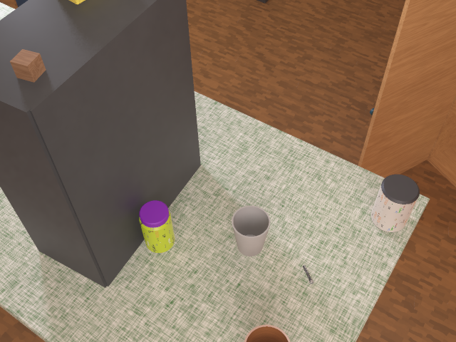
Out of the point at (78,26) and the jar at (157,226), which is closer in?
the point at (78,26)
Which is at a greater distance from the camera, the cube at (28,65) or the cup at (250,226)?
the cup
I need to know: is the can at (395,202) nearer the camera than the point at (240,60) is? Return a boolean.
true
The point at (240,60) from the jar at (157,226), distance? A rough figure will do.
1786 mm
i need the depth for the point at (247,21)
A rough figure will do.
2811 mm
